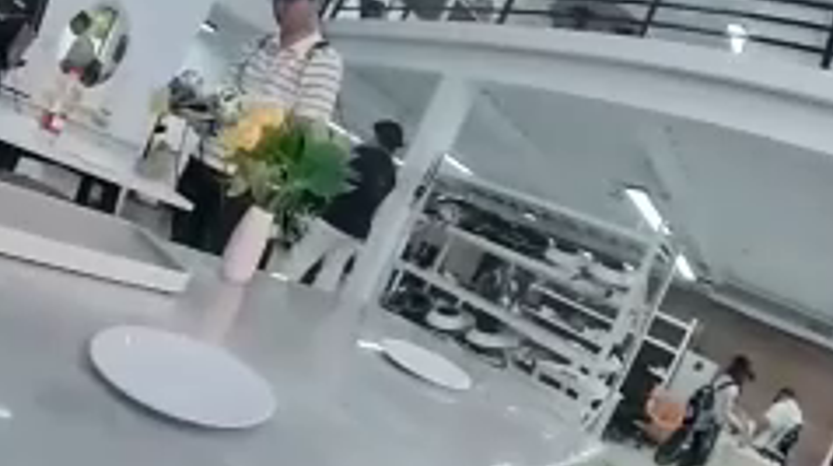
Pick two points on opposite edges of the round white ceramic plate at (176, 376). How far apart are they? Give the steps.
Physical size ≈ 14.7 cm
Edges: (91, 346), (273, 407)
Size in the image = √((273 − 91)² + (407 − 346)²) = 192 px
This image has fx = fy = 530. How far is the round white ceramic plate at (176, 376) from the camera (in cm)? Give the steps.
Distance from the camera = focal length × physical size / size in the image = 530 × 14.7 / 192 = 40.6 cm
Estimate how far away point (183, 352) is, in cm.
42.2
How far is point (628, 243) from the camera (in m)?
3.216
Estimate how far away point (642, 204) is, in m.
4.525
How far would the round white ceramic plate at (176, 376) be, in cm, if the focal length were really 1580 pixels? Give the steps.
Distance from the camera = focal length × physical size / size in the image = 1580 × 14.7 / 192 = 121.0 cm
